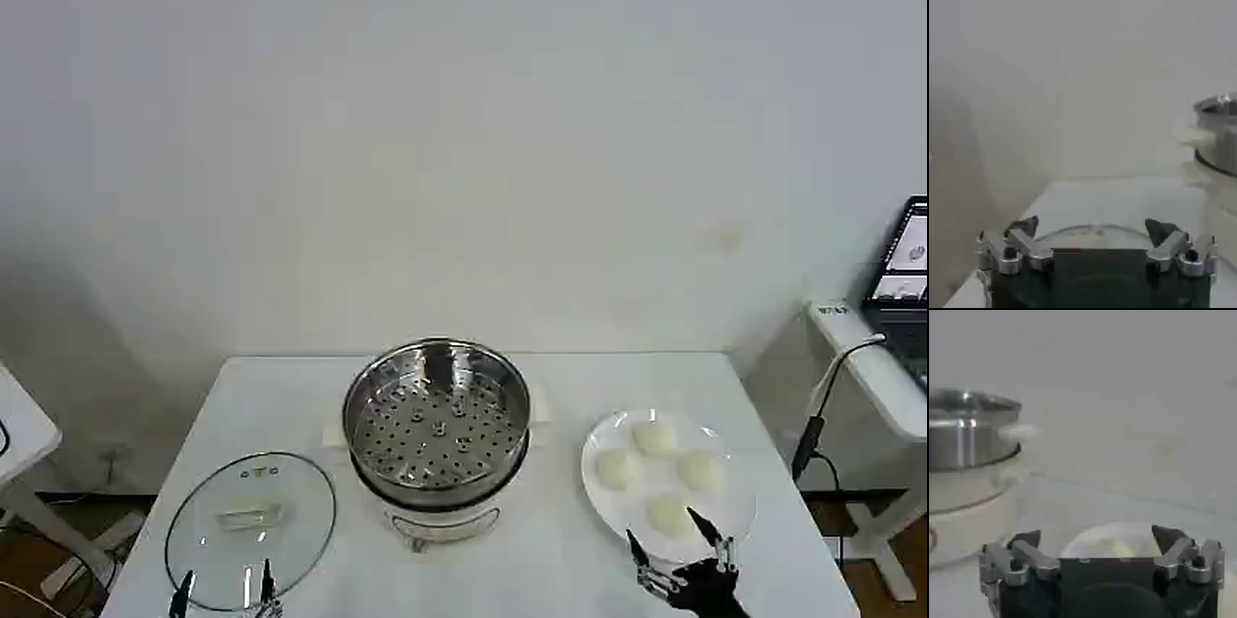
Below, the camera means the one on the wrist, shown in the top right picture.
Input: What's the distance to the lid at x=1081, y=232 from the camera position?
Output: Approximately 21.1 inches.
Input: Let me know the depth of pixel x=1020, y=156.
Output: Approximately 35.1 inches.
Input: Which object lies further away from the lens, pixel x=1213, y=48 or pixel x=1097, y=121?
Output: Pixel x=1097, y=121.
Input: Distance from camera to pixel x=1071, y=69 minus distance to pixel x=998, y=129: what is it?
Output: Approximately -4.6 inches.
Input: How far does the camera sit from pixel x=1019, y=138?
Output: Approximately 34.4 inches.
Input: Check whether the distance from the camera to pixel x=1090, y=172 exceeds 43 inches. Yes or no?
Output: No.
